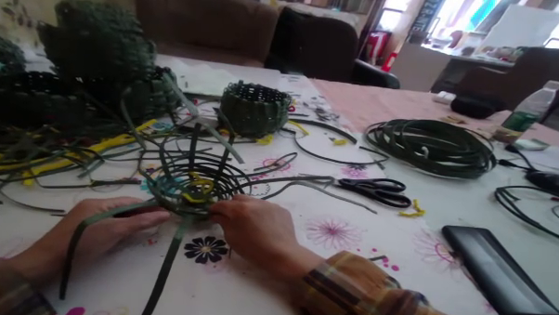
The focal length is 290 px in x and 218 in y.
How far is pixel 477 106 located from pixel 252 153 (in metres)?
0.96

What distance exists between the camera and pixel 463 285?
1.106ft

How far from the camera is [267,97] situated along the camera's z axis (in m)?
0.66

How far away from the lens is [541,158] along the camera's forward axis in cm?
81.1

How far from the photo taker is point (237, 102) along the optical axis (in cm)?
58.2

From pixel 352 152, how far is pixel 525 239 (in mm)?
355

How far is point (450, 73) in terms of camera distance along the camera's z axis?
13.082 feet

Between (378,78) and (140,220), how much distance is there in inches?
70.62

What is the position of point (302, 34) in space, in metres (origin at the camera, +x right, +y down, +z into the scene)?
(0.125, -0.875, 1.712)

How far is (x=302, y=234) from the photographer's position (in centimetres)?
37.7

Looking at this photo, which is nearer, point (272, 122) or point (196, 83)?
point (272, 122)

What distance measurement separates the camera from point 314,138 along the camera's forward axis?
0.68 meters

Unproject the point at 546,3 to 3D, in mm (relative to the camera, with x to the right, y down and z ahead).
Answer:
(4593, -3452, 5545)

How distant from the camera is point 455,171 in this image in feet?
1.98

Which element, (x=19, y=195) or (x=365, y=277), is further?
(x=19, y=195)

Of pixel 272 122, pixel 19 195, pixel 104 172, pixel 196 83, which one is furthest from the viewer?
pixel 196 83

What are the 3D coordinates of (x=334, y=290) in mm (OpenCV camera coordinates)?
(49, 157, 241)

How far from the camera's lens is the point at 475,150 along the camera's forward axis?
712 millimetres

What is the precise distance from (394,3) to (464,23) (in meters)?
1.58

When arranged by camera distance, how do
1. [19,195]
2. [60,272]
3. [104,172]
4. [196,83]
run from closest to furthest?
[60,272] < [19,195] < [104,172] < [196,83]

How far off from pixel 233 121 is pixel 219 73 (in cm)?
47.3

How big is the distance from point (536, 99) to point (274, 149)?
74.1 cm

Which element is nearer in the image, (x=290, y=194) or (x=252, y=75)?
(x=290, y=194)
